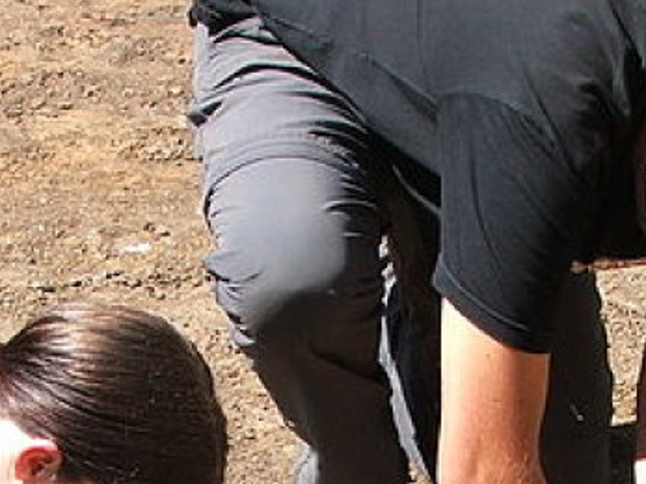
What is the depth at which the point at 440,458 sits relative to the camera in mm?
2470

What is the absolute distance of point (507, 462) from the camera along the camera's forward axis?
2.42 meters

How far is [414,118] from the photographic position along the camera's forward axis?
263 centimetres

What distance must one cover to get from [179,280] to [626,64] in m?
1.77

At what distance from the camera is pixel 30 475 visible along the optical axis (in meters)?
1.95

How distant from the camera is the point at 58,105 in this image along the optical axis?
4765 millimetres

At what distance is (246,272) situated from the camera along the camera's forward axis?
2826 millimetres

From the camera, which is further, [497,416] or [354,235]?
[354,235]

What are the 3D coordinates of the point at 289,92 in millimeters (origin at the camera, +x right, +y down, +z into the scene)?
(-47, -208, 2880)

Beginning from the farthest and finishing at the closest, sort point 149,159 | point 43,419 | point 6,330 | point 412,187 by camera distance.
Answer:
point 149,159
point 6,330
point 412,187
point 43,419

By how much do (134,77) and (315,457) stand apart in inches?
80.4

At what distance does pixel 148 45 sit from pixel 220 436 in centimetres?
314

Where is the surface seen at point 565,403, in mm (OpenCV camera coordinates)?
(372, 248, 3192)

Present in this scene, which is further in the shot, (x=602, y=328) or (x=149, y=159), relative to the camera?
(x=149, y=159)

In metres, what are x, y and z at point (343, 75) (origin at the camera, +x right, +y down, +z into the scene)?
(0.03, -0.22, 2.74)

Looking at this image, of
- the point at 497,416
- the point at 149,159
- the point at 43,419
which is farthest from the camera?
the point at 149,159

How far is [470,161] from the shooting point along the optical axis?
2.39 m

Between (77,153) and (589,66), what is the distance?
2.33 metres

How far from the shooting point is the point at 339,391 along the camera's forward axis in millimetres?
2953

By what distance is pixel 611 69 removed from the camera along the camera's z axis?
238 cm

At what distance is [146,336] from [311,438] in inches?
41.2

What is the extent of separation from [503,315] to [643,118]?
29 cm
